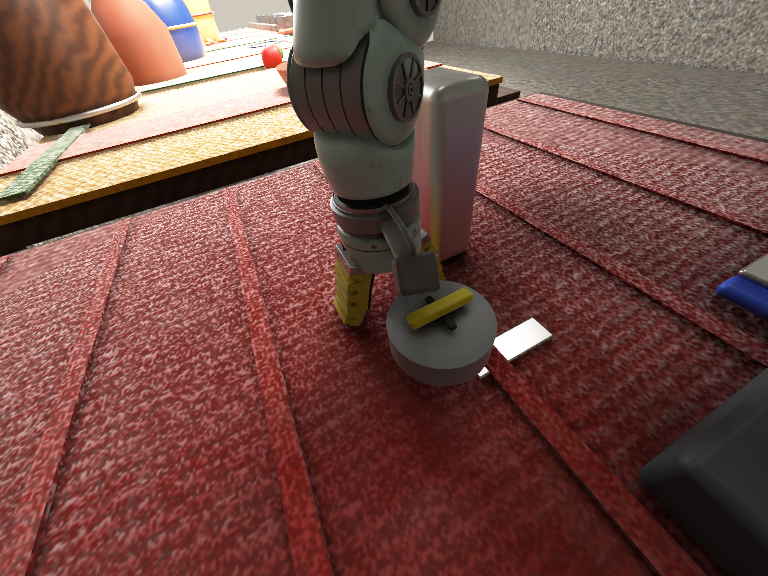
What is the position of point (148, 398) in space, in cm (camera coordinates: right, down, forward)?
(-21.8, 10.2, 26.2)

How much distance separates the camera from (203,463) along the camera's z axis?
219 millimetres

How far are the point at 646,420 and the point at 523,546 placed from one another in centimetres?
12.8

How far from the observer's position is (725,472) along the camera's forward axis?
142mm

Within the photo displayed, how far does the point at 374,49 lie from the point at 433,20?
50 millimetres

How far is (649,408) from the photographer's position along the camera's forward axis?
0.21m

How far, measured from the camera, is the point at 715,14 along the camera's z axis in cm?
298.1

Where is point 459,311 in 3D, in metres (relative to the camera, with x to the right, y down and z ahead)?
(0.055, 0.017, 0.206)

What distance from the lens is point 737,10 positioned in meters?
2.85

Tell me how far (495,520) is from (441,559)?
0.131 feet

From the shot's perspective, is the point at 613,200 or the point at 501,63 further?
the point at 501,63

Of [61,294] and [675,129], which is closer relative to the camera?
[61,294]

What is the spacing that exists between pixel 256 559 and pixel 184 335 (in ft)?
0.74

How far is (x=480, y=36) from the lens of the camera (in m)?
5.57

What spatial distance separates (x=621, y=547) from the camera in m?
0.16

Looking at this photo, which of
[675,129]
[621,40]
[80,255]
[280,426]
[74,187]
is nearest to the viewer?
[280,426]

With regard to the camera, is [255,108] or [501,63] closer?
[255,108]

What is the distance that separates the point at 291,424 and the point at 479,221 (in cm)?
33.1

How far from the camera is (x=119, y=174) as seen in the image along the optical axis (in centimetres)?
56.8

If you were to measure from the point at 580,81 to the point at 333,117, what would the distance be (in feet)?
15.15

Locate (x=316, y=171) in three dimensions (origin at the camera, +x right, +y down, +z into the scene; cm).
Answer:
(-13.4, -23.1, 56.1)

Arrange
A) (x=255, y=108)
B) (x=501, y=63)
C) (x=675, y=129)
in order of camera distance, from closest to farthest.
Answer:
(x=675, y=129) < (x=255, y=108) < (x=501, y=63)

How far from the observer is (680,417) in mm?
204
